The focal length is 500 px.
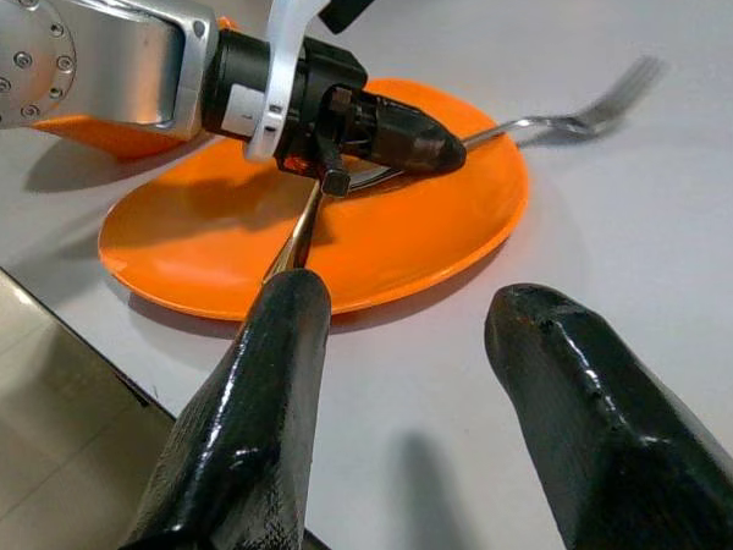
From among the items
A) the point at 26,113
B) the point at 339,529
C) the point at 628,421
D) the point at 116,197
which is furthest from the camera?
the point at 116,197

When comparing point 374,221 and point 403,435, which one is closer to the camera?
point 403,435

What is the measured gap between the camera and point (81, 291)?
0.250m

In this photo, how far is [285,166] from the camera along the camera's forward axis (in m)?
0.255

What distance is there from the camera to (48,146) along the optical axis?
43.0 cm

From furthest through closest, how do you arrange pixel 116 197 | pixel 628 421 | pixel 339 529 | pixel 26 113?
pixel 116 197 > pixel 26 113 > pixel 339 529 > pixel 628 421

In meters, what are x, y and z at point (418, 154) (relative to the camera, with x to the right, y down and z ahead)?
(0.028, -0.065, 0.264)

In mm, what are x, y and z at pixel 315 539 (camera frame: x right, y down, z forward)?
(-15, 79, 148)

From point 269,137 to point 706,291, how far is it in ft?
0.637

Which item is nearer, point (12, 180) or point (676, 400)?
point (676, 400)

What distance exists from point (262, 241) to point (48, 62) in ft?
0.383

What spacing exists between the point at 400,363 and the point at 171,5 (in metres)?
0.177

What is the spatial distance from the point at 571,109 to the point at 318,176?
0.574 ft

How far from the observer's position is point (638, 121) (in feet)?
0.930

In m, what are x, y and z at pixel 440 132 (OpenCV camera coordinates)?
(0.040, -0.077, 0.266)

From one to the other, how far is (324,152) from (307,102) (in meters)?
0.028

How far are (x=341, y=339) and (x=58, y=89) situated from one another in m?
0.155

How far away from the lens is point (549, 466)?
3.03 inches

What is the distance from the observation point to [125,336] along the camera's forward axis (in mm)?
220

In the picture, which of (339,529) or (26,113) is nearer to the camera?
(339,529)

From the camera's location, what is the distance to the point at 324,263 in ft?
0.783

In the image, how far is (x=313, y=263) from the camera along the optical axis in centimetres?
24.0

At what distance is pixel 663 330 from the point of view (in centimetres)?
17.5
